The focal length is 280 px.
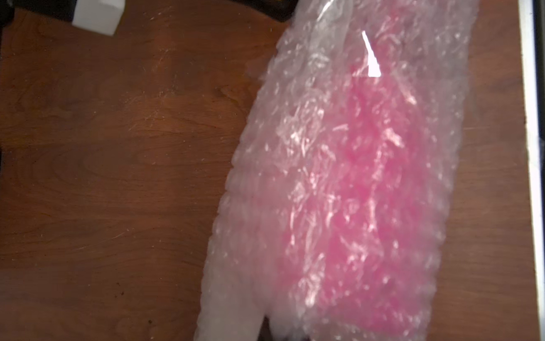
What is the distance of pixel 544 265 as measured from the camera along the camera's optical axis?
16.1 centimetres

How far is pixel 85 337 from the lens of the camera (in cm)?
25.8

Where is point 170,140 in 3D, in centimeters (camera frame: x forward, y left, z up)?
(23.3, 8.3, 2.3)

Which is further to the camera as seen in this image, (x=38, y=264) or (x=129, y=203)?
(x=38, y=264)

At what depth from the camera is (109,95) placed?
253 mm

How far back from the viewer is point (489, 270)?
0.17 m

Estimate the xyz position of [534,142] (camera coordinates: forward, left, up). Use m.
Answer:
(0.161, -0.159, 0.016)

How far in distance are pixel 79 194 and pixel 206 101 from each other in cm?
14.6

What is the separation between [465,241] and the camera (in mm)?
171

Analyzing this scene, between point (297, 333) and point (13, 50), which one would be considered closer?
point (297, 333)

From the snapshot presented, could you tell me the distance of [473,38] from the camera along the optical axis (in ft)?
0.55

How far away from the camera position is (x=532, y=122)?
0.528ft

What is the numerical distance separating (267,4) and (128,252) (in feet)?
0.70

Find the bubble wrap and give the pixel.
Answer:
(323, 28)

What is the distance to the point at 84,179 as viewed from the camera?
10.26 inches

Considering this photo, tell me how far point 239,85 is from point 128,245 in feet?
0.51

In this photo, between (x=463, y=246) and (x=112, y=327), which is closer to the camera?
(x=463, y=246)

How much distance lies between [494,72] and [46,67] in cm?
37.6
